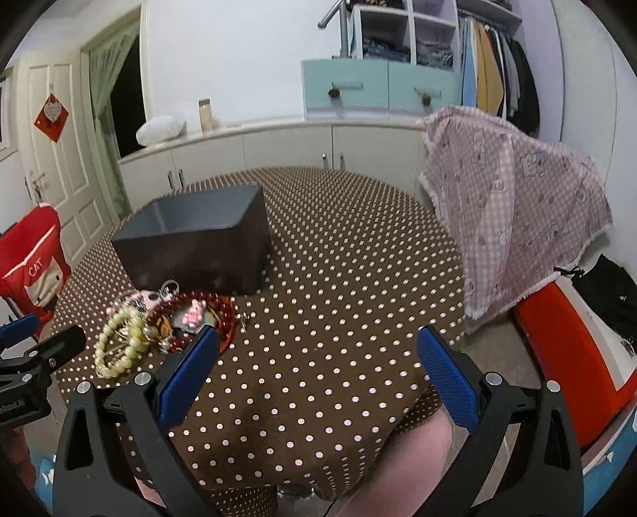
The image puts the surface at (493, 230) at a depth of 57.0 cm.
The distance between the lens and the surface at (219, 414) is 12.1 cm.
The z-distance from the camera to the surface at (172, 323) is 16.7 cm.
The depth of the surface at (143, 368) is 14.1 cm.
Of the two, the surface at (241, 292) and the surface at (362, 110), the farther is the surface at (362, 110).
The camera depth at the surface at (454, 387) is 7.1 cm.
